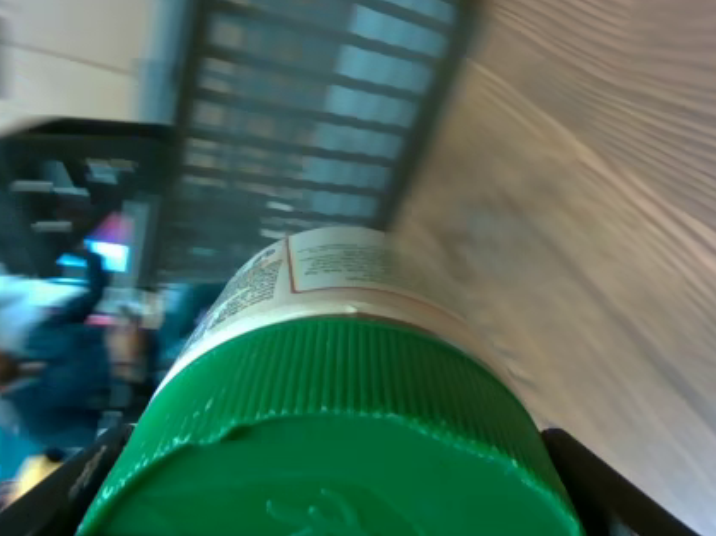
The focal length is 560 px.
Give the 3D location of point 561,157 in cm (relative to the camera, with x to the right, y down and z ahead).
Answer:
(15.3, -8.3, 41.5)

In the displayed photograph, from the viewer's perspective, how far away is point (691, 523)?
306mm

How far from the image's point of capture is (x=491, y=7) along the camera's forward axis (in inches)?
19.99

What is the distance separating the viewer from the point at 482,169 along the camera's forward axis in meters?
0.499

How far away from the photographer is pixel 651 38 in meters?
0.353

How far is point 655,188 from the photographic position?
1.124 ft

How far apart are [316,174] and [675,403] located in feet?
1.179

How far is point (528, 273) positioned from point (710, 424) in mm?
165

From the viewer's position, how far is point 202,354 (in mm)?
79

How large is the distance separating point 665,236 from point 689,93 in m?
0.086

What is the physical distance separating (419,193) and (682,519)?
14.82 inches

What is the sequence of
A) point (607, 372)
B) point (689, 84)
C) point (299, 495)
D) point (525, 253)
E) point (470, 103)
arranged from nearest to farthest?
point (299, 495), point (689, 84), point (607, 372), point (525, 253), point (470, 103)

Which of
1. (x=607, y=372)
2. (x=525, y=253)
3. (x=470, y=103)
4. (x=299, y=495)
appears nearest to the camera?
(x=299, y=495)

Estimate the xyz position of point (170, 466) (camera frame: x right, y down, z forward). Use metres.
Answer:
(-0.020, 0.021, 0.060)

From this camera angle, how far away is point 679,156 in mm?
329

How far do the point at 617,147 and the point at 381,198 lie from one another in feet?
0.898

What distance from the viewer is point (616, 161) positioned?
37.0 centimetres

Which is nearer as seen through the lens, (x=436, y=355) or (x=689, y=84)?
(x=436, y=355)

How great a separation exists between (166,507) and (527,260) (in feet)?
1.339

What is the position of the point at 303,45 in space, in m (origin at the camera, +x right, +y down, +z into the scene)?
(-0.045, -0.185, 0.454)

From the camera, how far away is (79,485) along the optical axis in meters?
0.072

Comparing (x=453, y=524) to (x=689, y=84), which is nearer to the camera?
(x=453, y=524)
